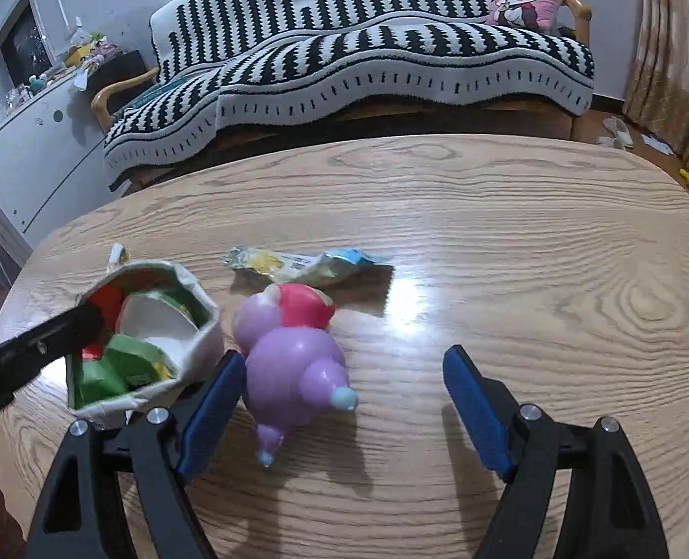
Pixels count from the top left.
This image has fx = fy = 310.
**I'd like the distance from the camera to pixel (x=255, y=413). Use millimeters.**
Approximately 110 millimeters

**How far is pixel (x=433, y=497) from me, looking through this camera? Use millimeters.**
Approximately 104 millimeters

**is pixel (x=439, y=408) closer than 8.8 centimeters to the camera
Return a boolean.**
False

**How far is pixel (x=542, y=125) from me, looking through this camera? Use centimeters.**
Approximately 66.6 centimeters

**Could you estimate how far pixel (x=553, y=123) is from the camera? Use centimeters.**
Approximately 65.1 centimeters

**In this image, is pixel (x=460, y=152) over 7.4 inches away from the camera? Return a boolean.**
True

